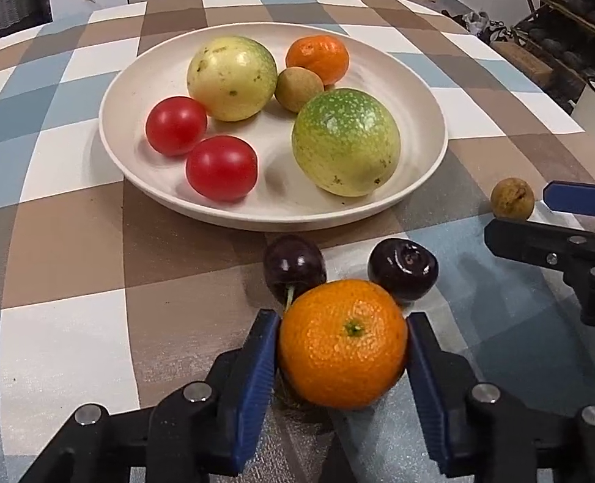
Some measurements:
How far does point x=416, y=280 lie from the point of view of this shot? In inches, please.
5.4
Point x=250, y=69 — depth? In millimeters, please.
175
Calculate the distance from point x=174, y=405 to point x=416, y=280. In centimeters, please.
9.7
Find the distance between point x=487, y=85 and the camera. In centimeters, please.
29.5
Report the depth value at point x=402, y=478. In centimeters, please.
11.0
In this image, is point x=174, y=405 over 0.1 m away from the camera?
no
